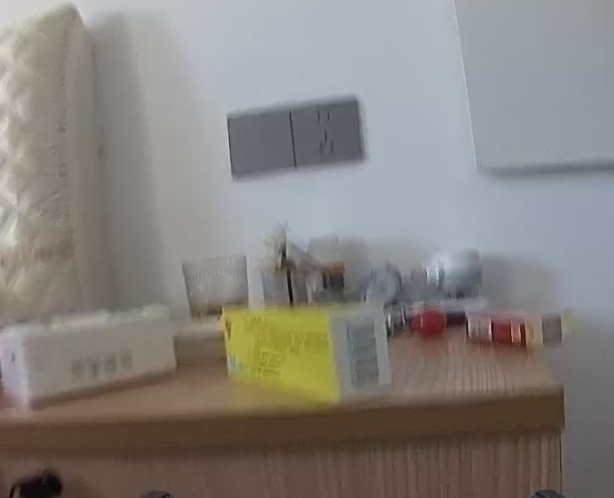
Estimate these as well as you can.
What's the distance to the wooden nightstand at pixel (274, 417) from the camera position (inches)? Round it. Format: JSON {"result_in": 15}
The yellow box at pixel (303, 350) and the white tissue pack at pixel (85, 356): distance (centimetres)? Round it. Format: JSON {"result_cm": 20}
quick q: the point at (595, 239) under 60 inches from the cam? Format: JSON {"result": true}
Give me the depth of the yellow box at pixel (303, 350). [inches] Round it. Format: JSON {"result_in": 16}
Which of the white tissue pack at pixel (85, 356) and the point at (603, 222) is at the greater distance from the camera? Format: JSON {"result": "point at (603, 222)"}
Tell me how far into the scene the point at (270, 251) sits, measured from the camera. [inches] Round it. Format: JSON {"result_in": 30}
